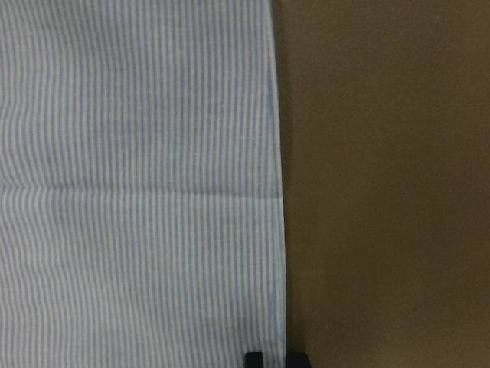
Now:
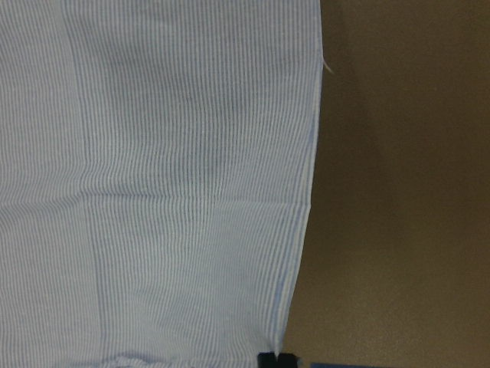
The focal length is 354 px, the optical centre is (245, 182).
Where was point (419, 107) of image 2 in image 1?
[412, 49]
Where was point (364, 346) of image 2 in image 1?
out of view
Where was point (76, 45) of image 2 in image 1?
out of view
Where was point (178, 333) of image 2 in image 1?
out of view
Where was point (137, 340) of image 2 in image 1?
out of view
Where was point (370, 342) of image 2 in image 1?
out of view
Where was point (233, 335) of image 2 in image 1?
out of view
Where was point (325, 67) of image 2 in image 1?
out of view
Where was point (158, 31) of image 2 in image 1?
out of view
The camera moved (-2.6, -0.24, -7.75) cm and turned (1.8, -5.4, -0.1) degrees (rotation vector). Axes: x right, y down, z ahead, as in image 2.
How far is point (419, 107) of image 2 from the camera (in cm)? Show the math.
Same point in image 1: (412, 49)
Lens distortion: small
Without the rotation = (412, 49) rotated by (-1.8, 5.4, 0.1) degrees = (453, 55)
Disparity in y = 55 - 107 = -52 px
Pixels from centre = 55 - 182 = -127 px
Depth = (focal length × move down - pixels from centre × move ahead) / disparity = (354 × (-0.24) - (-127) × (-7.75)) / (-52) = (-84.96 - 984.25) / (-52) = -1069.21 / (-52) = 20.6 cm
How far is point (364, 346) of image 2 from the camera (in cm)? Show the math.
Same point in image 1: out of view, so can't triangulate
Depth by eye ≈ 22.5 cm
